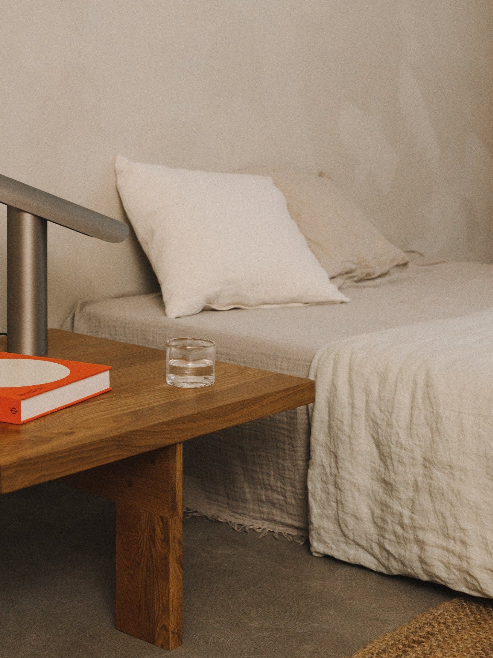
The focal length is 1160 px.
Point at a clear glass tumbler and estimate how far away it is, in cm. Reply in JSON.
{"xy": [190, 362], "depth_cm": 189.8}
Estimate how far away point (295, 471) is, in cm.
220.0
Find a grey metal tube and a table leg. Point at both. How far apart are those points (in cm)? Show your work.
Grey metal tube: pixel (26, 283), depth ≈ 200.8 cm
Table leg: pixel (145, 540), depth ≈ 182.6 cm
Difference across the image ≈ 46.8 cm
Depth difference = 200.8 − 182.6 = 18.2 cm
Distance = √(difference across the image² + depth difference²) = √(46.8² + 18.2²) = 50.2 cm
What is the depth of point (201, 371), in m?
1.90
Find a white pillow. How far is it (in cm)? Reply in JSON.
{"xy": [220, 240], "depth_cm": 246.7}
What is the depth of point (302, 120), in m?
3.20
